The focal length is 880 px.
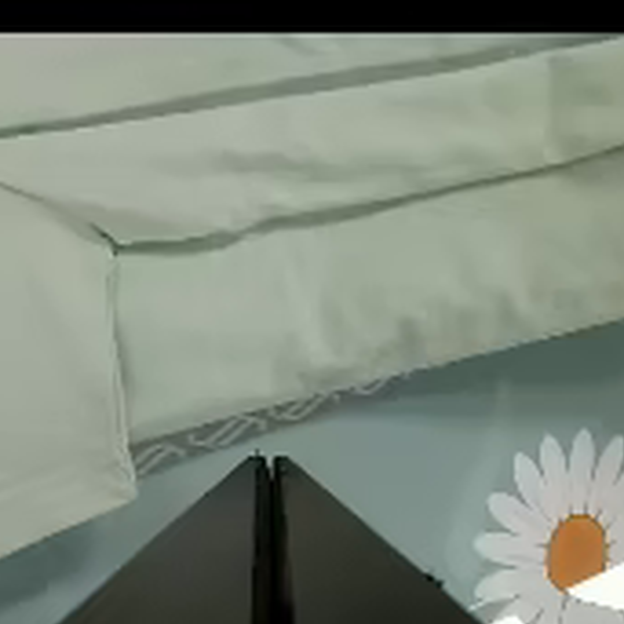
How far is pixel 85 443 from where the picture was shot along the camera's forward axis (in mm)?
316

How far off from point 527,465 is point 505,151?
145 mm

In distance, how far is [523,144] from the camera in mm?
412

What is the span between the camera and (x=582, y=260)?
1.393 feet

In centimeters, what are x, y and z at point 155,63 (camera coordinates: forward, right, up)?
(33.2, -5.9, 9.3)

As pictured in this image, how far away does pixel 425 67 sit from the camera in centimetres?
38.9

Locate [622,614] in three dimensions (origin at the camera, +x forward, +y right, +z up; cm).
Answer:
(42.5, 15.1, -14.8)

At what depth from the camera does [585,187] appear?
429 mm

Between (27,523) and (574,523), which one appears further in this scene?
(574,523)

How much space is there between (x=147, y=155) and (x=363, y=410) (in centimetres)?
13.6

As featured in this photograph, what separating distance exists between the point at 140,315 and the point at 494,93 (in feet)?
0.640

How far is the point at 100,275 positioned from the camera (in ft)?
1.052

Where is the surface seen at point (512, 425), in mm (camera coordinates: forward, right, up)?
(404, 92, -52)

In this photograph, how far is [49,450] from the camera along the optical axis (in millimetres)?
309

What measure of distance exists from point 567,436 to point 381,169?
0.156m

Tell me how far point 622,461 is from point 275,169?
0.739ft

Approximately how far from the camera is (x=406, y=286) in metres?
0.381

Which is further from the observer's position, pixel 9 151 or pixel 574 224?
pixel 574 224

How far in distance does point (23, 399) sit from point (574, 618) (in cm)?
27.5

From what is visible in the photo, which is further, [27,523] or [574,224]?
[574,224]

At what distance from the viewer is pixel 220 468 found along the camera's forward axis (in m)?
0.338
